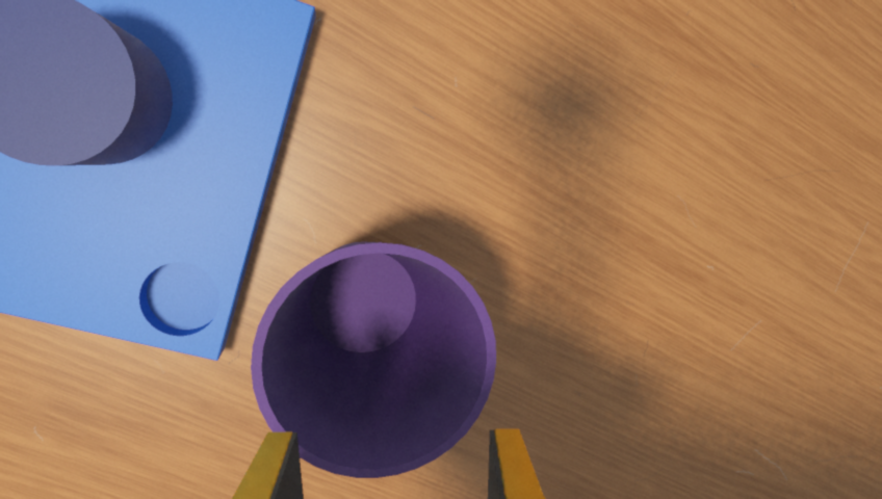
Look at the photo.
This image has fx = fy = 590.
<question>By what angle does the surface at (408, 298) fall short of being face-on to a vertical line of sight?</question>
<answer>0°.</answer>
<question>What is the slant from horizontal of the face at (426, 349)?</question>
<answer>82°.</answer>
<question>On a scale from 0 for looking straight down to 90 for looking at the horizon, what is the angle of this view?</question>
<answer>13°.</answer>
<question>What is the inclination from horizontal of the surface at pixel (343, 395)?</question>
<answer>82°.</answer>
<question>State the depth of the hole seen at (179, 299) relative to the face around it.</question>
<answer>10 mm.</answer>
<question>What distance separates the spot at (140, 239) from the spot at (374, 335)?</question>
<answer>101 mm.</answer>
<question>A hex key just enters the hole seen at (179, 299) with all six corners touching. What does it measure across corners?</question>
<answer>30 mm.</answer>
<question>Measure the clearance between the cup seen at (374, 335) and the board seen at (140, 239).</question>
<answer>23 mm.</answer>
